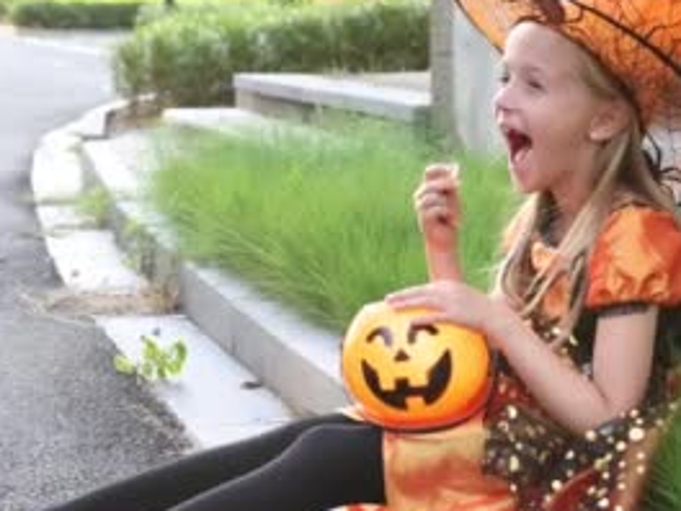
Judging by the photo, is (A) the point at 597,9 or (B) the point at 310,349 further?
(B) the point at 310,349

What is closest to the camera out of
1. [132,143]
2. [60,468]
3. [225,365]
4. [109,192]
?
[60,468]

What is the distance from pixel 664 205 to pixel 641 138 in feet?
0.43

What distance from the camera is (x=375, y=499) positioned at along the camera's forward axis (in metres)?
3.10

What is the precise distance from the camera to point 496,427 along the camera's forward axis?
2945 mm

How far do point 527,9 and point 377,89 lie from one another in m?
7.10

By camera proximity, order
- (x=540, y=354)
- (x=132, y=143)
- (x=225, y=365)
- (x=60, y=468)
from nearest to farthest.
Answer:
(x=540, y=354) → (x=60, y=468) → (x=225, y=365) → (x=132, y=143)

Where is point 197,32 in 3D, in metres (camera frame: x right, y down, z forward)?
(-1.12, -1.75, 13.50)

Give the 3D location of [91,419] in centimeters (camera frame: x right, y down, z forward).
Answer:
(-70, 46, 490)

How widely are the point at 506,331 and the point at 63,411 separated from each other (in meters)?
2.42

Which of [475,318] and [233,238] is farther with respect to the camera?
[233,238]

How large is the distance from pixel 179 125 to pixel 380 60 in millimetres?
3481

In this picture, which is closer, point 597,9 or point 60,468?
point 597,9

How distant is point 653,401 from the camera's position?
299 centimetres

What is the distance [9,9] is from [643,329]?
35.8 meters

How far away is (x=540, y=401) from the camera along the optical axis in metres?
2.88

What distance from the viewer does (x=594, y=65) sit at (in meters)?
2.92

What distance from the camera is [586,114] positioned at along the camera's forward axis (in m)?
2.96

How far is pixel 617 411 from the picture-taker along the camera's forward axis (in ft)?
9.36

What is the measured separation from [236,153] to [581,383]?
4.48m

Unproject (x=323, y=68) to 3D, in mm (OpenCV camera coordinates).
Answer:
(-132, -1470, 13553)

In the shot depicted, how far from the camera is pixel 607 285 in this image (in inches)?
112

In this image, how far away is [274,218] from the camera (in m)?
5.61
